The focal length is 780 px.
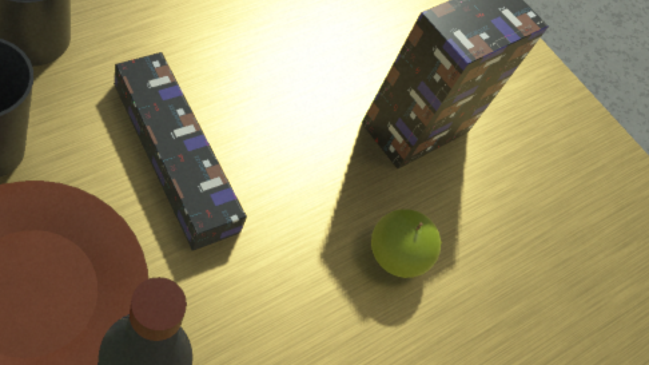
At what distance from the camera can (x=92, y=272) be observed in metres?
0.653

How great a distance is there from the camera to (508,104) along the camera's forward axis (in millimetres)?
878

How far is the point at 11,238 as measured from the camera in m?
0.647

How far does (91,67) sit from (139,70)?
0.063 meters

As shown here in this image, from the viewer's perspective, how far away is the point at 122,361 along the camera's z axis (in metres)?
0.465

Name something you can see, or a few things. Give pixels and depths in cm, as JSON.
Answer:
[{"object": "plate", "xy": [20, 292], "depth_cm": 62.8}]

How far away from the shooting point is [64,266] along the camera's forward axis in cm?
64.9

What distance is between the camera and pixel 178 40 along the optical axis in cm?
80.4

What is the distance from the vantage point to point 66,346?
617 mm

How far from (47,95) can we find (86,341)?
0.249 metres

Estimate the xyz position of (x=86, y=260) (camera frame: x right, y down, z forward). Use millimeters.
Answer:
(-203, 66, 657)

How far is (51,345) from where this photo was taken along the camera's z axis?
61.5cm

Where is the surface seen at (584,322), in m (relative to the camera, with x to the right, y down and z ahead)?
(0.236, 0.127, 0.765)

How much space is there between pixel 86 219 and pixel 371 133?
11.82 inches
